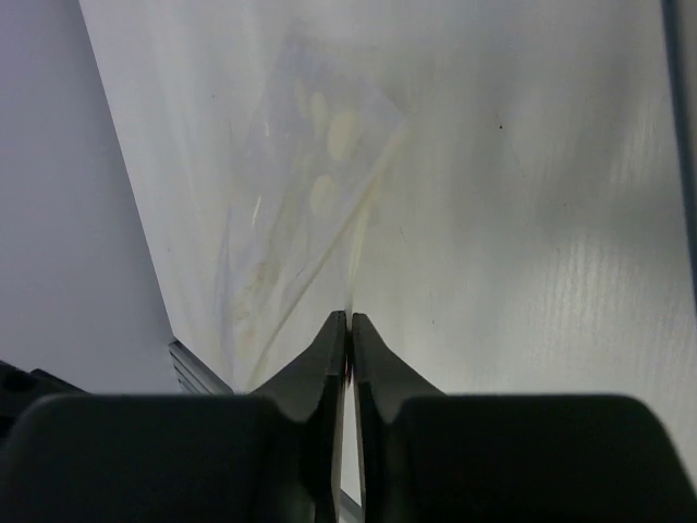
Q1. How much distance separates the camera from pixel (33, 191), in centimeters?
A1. 55.8 centimeters

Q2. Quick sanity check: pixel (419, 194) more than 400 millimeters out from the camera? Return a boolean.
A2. false

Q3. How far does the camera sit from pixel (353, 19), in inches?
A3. 8.0 inches

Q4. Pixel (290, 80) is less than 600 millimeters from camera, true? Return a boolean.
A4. true

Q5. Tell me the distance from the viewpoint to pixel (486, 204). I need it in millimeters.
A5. 182 millimeters

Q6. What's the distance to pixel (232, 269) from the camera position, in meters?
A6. 0.412 meters

